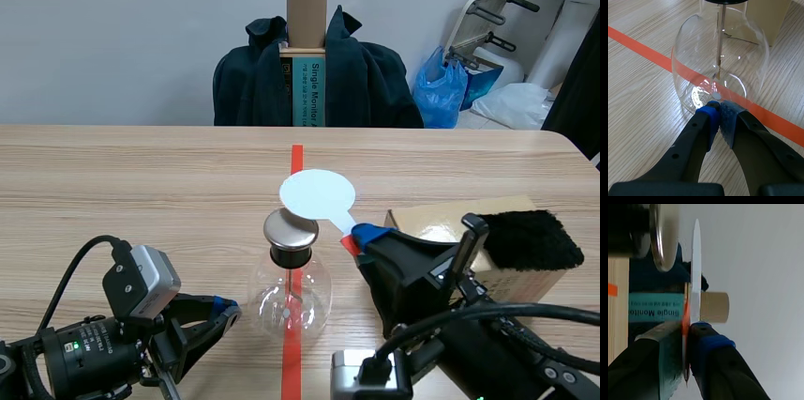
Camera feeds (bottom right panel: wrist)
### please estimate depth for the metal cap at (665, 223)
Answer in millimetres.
About 124 mm.

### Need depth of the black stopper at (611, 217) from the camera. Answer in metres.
About 0.121 m.

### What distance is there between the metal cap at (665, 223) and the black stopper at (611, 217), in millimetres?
About 23 mm.

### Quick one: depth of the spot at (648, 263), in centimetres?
About 59.4 cm.

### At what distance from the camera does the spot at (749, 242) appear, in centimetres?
About 98.0 cm.

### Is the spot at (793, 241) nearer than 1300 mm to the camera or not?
Yes.

